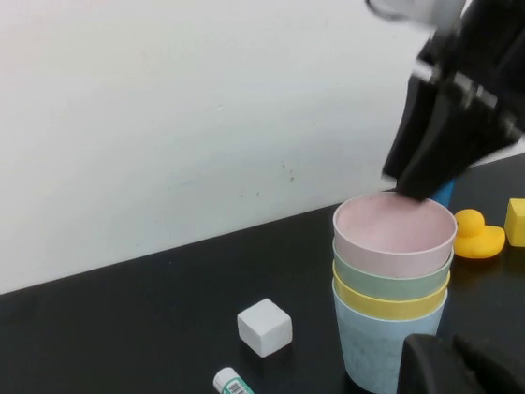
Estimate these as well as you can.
If the image centre were the origin and the x-axis pointed left, would the pink cup located at (392, 236)'s x value be negative or positive?
Answer: Negative
For a person standing where the camera is and facing the same way, which hand, left or right, is farther from the yellow cube located at (511, 222)?
Answer: Left
From the camera's view, to catch the yellow cube located at (511, 222) before it topples sideways into the pink cup located at (392, 236), put the support on its right or left side?
Answer: Left
With one ping from a sonar on the camera, would it pick up the echo off the yellow cube located at (511, 222) after the one off the yellow cup located at (385, 309)?
Answer: Yes
If you index the photo as a matrix with rows counted from the top, does the yellow cup located at (385, 309) sit in a later row than the yellow cube located at (511, 222)?
Answer: Yes
